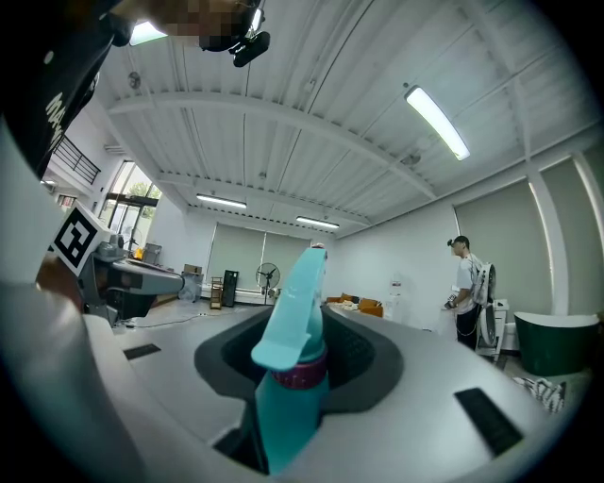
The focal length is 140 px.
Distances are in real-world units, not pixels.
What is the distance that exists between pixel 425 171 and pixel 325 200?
2059 millimetres

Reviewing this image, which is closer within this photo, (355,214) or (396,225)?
(396,225)

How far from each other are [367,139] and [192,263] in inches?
207.19

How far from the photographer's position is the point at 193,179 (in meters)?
2.482

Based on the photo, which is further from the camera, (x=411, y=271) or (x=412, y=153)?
(x=411, y=271)

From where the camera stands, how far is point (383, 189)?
2461 millimetres

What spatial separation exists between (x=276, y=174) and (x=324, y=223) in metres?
1.701

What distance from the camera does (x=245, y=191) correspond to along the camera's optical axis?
2.840m

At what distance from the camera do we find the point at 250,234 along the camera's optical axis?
4689mm

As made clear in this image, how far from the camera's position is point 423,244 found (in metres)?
2.376

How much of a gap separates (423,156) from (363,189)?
3.972ft

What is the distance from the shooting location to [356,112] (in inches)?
47.15

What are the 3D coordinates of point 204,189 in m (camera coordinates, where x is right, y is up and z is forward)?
(-2.127, 1.074, 2.628)

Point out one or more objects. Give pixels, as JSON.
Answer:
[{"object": "spray bottle", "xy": [290, 377]}]

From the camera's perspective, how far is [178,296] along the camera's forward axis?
300.0cm

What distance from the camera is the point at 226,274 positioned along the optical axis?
3677 millimetres

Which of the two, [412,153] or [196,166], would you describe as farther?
[196,166]

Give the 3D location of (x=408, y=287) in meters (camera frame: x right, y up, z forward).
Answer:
(2.217, -1.022, 2.521)
